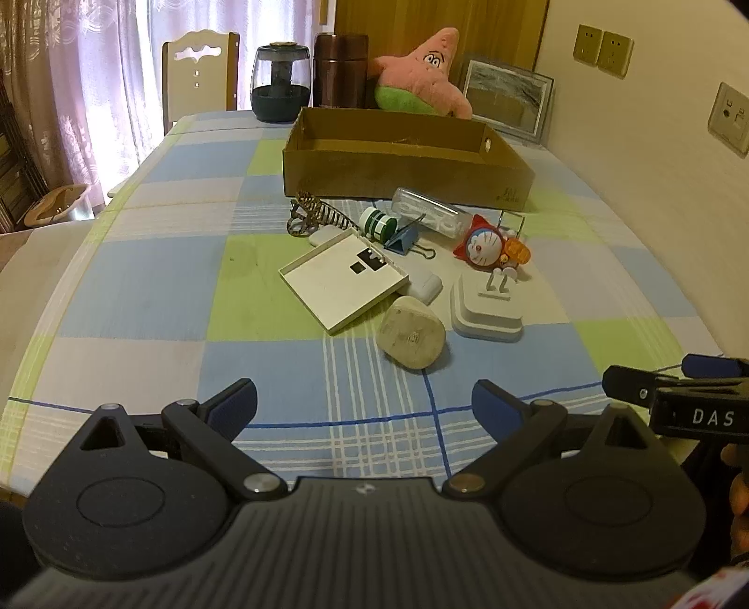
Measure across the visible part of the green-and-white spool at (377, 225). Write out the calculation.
Real span ≈ 4.1 cm
Endpoints: (360, 217), (393, 233)
Span in the image = sqrt((393 - 360)^2 + (233 - 217)^2) = 37 px
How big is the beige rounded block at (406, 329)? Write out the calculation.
Real span ≈ 5.1 cm
Endpoints: (385, 314), (439, 353)
Span in the image = sqrt((439 - 385)^2 + (353 - 314)^2) = 67 px
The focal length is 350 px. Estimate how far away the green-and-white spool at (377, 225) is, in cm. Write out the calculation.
Depth = focal length * real span / span in the image = 350 * 4.1 / 37 = 38.8 cm
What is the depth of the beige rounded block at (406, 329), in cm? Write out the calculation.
Depth = focal length * real span / span in the image = 350 * 5.1 / 67 = 26.6 cm
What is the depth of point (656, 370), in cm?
27.7
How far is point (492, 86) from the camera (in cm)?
66.5
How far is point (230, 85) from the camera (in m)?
1.073
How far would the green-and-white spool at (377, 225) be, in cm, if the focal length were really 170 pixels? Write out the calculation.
Depth = focal length * real span / span in the image = 170 * 4.1 / 37 = 18.8 cm
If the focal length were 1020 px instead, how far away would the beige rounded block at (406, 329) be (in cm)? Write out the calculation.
Depth = focal length * real span / span in the image = 1020 * 5.1 / 67 = 77.6 cm
